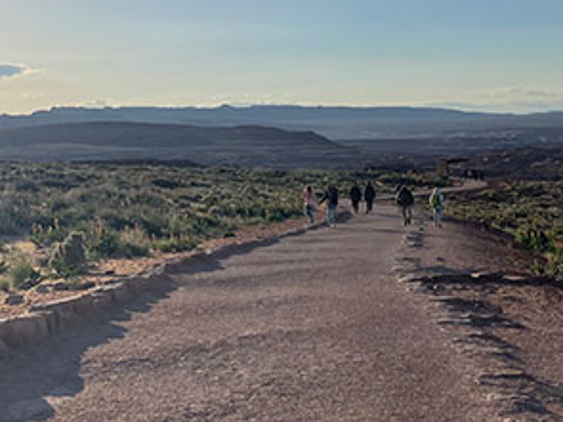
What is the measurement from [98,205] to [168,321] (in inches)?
619

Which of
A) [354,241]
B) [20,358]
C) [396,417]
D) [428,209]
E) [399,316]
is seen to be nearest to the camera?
[396,417]

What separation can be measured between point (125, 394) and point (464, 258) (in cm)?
1272

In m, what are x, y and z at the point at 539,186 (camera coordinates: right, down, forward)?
(18.37, -1.81, 55.14)

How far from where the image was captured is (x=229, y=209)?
3106 centimetres

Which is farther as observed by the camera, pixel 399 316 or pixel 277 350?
pixel 399 316

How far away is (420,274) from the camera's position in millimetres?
16384

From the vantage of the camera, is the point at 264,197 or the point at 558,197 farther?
the point at 558,197

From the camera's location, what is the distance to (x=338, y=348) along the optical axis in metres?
10.4

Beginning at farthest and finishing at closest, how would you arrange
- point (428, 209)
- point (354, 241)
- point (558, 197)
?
1. point (558, 197)
2. point (428, 209)
3. point (354, 241)

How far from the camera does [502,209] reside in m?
37.7

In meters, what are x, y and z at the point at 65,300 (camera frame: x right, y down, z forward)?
(-3.40, 1.41, 11.66)

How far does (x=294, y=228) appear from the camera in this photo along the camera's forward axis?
2662 cm

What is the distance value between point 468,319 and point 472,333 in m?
0.86

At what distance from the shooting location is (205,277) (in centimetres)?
1585

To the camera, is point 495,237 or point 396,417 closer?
point 396,417

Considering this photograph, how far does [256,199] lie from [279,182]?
2037cm

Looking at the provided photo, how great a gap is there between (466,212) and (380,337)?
85.0 ft

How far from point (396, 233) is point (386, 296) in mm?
10664

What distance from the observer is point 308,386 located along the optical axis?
8785mm

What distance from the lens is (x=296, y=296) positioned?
1395 centimetres

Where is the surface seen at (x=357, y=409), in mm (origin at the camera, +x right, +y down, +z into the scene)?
(784, 2081, 8018)

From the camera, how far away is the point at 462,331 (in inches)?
451
